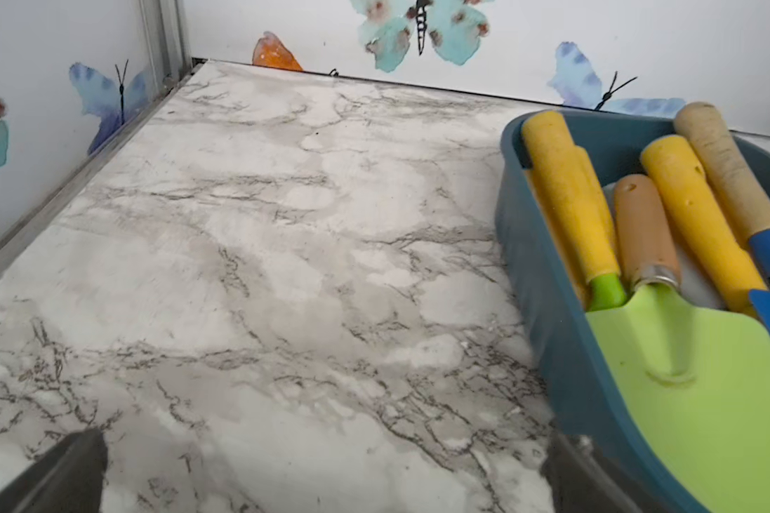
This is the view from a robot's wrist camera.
Is the green shovel at (693, 394) located at the right of the gripper, in this picture? Yes.
What's the depth of the green shovel at (693, 394) in this frame (millimeters)? Roughly is fine. Leave out the unit. 178
